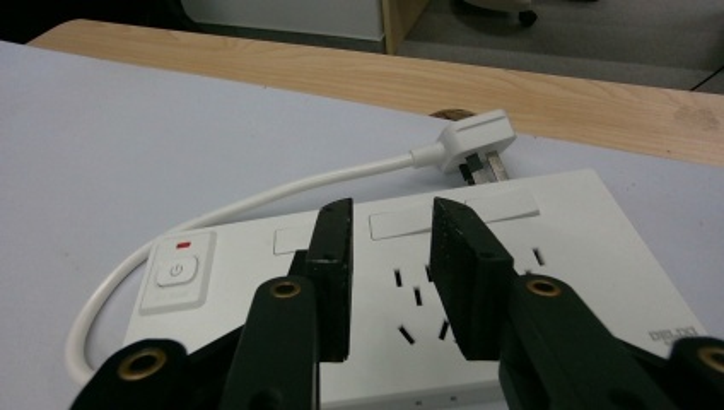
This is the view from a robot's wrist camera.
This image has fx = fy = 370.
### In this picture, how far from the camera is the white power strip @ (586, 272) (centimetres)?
It's 14 cm away.

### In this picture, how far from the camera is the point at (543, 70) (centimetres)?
It's 128 cm away.

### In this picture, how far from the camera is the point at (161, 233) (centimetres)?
It's 21 cm away.

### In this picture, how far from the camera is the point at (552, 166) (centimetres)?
It's 21 cm away.

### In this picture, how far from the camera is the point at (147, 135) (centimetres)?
It's 28 cm away.

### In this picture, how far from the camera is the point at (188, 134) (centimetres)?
It's 27 cm away.

